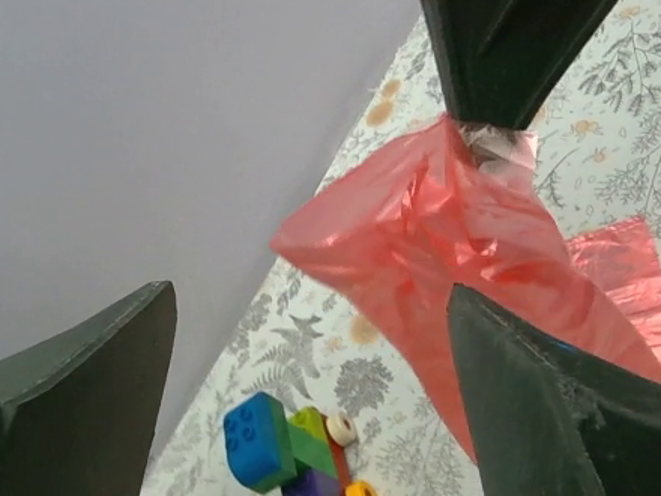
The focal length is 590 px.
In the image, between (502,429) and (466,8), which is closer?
(502,429)

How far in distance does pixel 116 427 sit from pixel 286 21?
0.655 metres

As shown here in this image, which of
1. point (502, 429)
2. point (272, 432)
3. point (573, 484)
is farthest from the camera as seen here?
point (272, 432)

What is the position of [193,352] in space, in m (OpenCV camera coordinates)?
(-0.160, 0.121, 0.685)

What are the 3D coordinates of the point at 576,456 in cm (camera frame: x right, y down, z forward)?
(3.3, 2.8, 8.0)

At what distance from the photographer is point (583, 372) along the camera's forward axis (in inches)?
3.57

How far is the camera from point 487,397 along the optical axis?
0.118 metres

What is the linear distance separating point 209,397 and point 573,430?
62.5 centimetres

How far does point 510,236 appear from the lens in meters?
0.180

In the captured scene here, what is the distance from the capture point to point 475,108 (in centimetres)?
17.8

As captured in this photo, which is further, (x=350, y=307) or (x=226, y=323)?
(x=226, y=323)

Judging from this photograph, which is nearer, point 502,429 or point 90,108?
point 502,429

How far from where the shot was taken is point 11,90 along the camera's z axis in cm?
52.0

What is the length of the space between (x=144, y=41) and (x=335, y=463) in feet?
1.457

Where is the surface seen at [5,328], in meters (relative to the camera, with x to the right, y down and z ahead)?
(-0.309, 0.076, 0.552)

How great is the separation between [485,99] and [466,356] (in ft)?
0.273

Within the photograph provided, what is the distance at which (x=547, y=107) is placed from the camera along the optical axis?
0.574 m

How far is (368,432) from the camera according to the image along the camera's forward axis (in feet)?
1.691

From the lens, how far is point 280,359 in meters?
0.627

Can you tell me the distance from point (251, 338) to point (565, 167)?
37.5 centimetres

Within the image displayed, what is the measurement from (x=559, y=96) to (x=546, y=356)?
1.765ft

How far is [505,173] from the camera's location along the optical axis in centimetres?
18.2

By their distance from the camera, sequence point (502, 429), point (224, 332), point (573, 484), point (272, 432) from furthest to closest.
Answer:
point (224, 332) → point (272, 432) → point (502, 429) → point (573, 484)
